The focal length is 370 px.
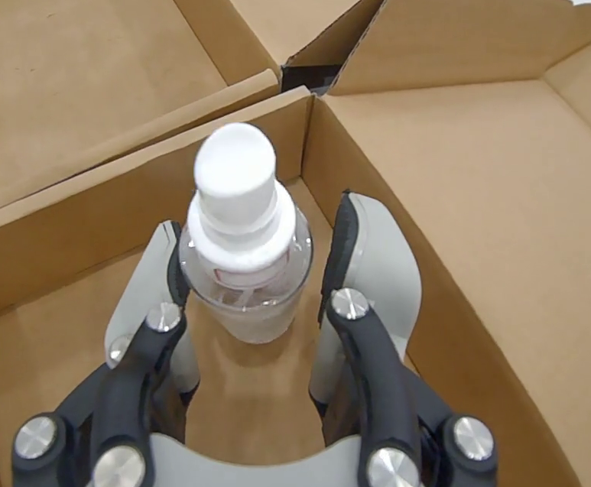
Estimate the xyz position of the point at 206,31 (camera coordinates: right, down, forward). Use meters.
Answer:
(-0.061, -0.144, 0.236)

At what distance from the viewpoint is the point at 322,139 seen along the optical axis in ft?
0.58

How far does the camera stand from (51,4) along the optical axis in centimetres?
27.3

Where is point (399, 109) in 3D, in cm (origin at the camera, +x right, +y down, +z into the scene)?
(5.0, -6.5, 17.5)

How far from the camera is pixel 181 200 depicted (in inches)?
7.30

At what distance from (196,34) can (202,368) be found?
233 millimetres

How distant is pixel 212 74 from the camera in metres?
0.25

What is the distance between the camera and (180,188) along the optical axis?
0.577 feet

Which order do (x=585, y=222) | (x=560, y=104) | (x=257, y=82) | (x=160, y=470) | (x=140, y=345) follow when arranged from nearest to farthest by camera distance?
(x=160, y=470), (x=140, y=345), (x=257, y=82), (x=585, y=222), (x=560, y=104)

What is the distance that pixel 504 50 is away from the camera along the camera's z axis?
0.21 m

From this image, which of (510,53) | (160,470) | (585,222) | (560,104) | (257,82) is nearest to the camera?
(160,470)

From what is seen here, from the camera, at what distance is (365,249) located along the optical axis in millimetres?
104

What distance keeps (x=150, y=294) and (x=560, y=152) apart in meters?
0.24

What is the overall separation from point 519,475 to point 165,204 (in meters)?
0.19

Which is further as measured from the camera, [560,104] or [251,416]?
[560,104]

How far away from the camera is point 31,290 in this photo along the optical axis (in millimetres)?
188

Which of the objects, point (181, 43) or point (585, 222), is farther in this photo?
point (181, 43)

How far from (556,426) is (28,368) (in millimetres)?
232

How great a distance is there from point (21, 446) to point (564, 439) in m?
0.15

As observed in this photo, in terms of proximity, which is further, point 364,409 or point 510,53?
point 510,53

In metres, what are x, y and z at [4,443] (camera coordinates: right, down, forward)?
(-0.143, 0.099, 0.170)

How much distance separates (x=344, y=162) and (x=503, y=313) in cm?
8.9

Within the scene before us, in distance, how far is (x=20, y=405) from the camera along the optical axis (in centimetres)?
17.7
